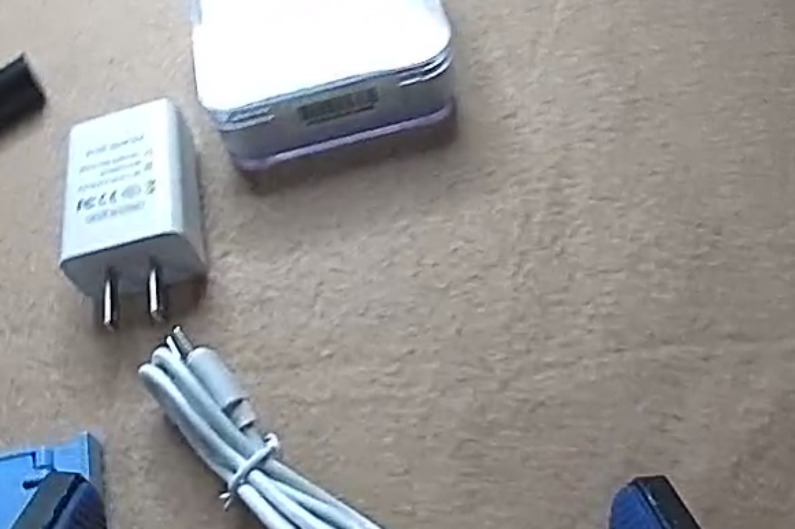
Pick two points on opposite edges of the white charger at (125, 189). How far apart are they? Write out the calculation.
True span ≈ 5.6 cm
Edge pixels: (117, 113), (139, 311)
Span in pixels = √((139 - 117)² + (311 - 113)²) = 199 px
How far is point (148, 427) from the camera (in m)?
0.208
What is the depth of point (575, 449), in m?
0.187
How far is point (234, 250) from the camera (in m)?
0.230
